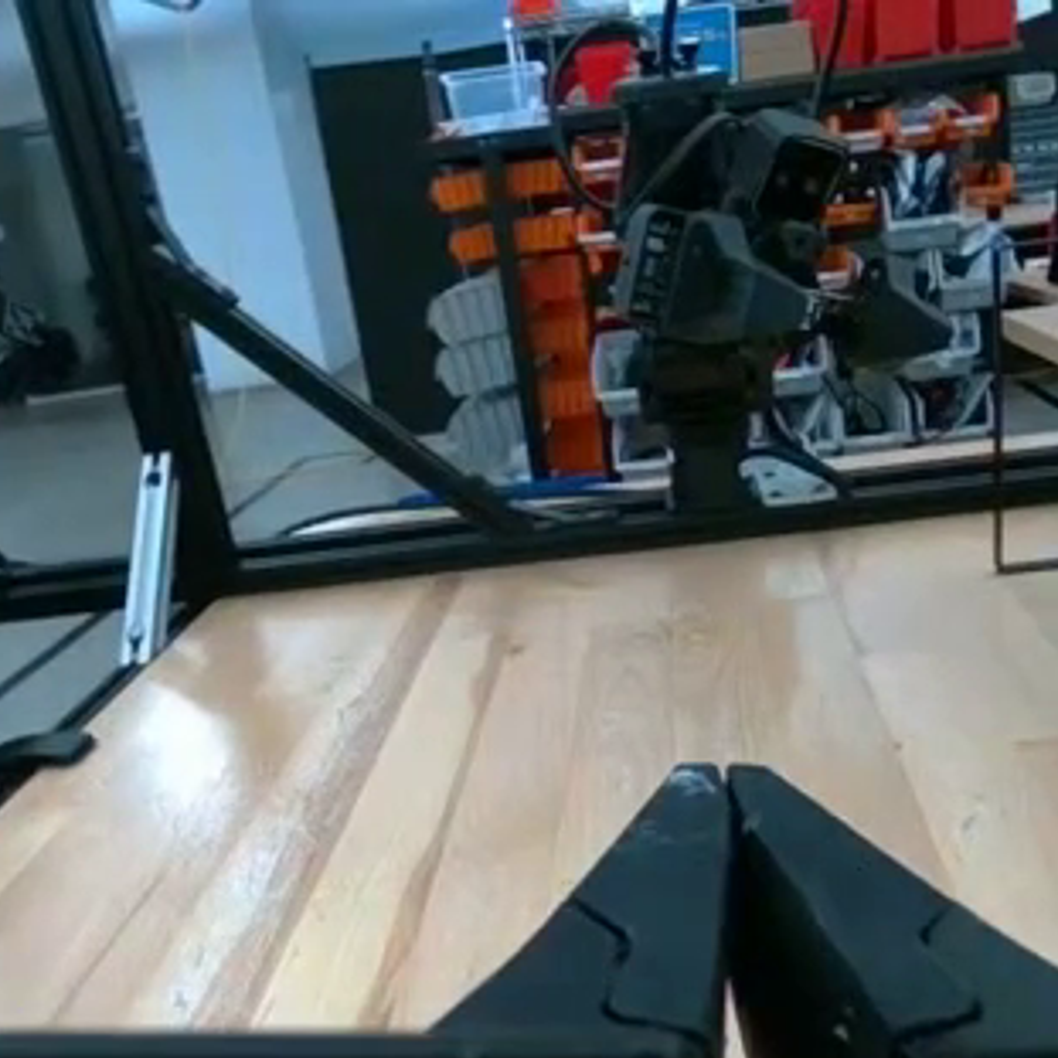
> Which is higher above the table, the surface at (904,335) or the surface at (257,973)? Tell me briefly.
The surface at (904,335) is higher.
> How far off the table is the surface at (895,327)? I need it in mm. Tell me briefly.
Its height is 150mm.
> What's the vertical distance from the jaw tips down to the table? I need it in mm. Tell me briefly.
The drop is 185mm.
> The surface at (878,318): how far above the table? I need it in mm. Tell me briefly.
It's 153mm up.
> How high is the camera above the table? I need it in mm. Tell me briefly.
It's 244mm up.
